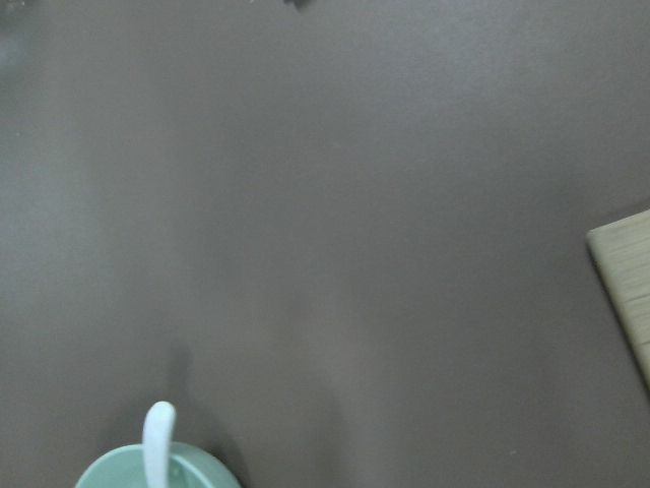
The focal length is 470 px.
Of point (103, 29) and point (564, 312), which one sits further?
point (103, 29)

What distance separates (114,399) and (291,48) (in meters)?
0.302

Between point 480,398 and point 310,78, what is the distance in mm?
240

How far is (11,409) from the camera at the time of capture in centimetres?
40.6

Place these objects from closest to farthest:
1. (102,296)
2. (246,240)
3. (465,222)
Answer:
(465,222)
(246,240)
(102,296)

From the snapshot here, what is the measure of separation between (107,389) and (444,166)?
1.013 ft

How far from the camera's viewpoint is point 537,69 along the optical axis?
0.285 m

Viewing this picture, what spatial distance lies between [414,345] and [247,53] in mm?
244

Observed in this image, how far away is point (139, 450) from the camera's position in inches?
11.75

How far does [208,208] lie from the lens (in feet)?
1.162

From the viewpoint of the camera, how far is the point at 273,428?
32.4 cm

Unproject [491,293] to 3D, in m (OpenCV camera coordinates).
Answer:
(0.100, 0.031, 0.284)

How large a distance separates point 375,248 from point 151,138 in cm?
20.4

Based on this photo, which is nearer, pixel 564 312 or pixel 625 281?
pixel 625 281

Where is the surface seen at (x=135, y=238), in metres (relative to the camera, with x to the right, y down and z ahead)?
(-0.152, -0.003, 0.375)

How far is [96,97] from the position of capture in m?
0.400

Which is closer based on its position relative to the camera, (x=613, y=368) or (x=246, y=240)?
(x=613, y=368)

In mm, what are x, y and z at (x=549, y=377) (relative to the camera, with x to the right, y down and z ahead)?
(129, 78, 270)

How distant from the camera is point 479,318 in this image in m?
0.285

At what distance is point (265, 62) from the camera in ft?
1.139

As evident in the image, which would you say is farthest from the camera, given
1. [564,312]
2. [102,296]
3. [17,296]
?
[17,296]

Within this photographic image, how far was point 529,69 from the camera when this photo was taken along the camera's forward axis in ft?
0.940

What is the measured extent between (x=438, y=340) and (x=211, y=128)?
0.740ft
